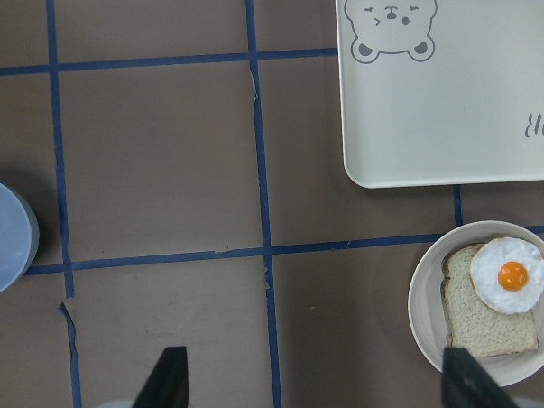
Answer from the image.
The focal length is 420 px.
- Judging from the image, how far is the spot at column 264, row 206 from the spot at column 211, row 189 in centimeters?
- 6.8cm.
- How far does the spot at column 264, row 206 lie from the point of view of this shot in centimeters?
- 51.3cm.
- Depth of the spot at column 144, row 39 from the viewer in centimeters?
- 51.2cm.
